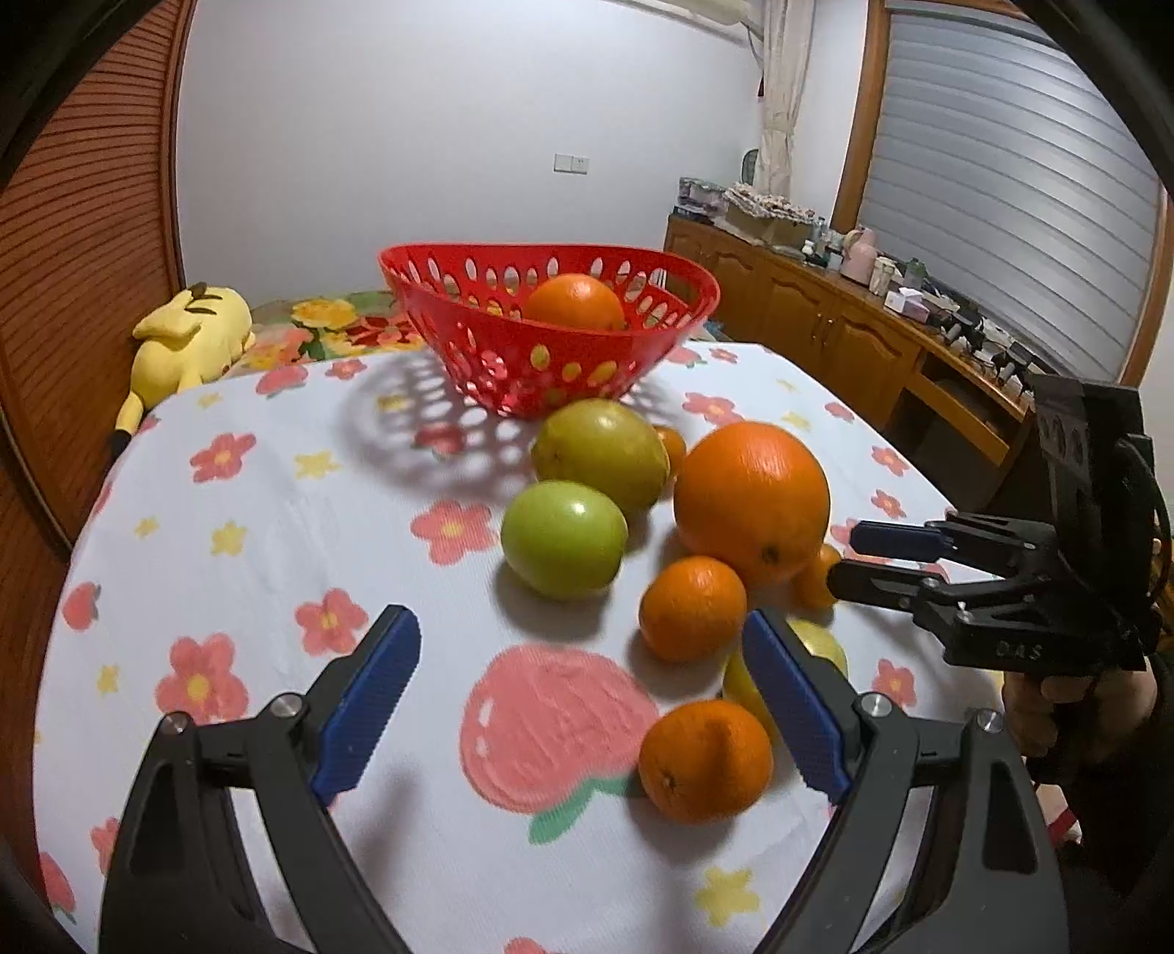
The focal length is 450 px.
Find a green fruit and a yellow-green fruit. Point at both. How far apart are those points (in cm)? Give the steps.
Green fruit: pixel (564, 538), depth: about 17.6 cm
Yellow-green fruit: pixel (739, 687), depth: about 14.4 cm
Offset across the image: about 8.2 cm
Depth offset = 17.6 - 14.4 = 3.2 cm
Straight-line distance = sqrt(offset across the image^2 + depth offset^2) = sqrt(8.2^2 + 3.2^2) = 8.8 cm
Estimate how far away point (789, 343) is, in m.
1.570
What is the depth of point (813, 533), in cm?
17.4
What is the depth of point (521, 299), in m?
0.391
